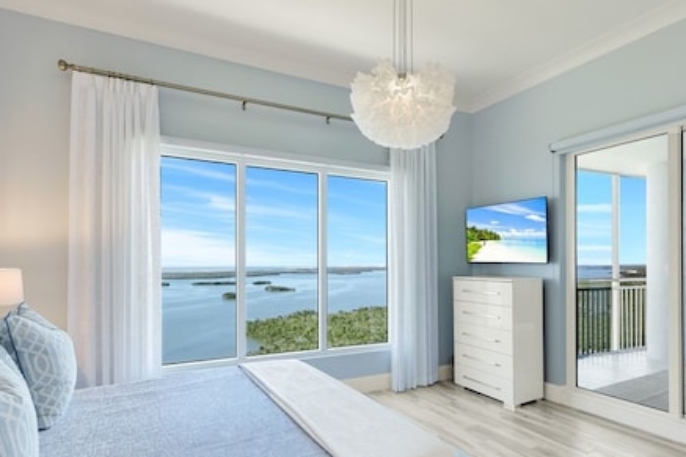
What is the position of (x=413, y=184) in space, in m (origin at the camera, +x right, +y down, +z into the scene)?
(0.74, -0.44, 4.43)

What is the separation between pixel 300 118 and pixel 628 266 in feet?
10.6

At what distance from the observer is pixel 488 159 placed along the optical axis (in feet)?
15.2

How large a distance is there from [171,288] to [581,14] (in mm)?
3833

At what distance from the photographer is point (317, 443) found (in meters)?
1.54

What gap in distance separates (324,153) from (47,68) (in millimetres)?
2096

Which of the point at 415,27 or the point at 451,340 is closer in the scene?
the point at 415,27

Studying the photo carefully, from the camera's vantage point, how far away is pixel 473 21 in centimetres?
329

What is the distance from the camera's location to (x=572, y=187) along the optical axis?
3775 mm

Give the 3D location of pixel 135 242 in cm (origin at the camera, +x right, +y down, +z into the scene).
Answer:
(-149, 12, 342)

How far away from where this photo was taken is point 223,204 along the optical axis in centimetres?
401

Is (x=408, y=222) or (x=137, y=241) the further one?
(x=408, y=222)

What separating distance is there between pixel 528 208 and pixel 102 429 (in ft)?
11.8

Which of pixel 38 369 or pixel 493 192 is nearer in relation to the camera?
pixel 38 369

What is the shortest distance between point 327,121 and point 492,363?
2754mm

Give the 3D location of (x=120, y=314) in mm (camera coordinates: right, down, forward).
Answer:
(-1577, 637, 3317)

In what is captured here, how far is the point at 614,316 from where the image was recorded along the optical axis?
366 cm

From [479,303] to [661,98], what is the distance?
7.29 ft

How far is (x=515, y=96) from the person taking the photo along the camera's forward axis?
4.28m

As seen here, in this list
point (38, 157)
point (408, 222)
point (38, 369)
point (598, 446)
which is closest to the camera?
point (38, 369)

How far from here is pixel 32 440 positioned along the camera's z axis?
4.41 ft

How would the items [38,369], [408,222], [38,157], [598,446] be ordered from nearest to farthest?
[38,369]
[598,446]
[38,157]
[408,222]

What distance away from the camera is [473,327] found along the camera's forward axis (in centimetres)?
413
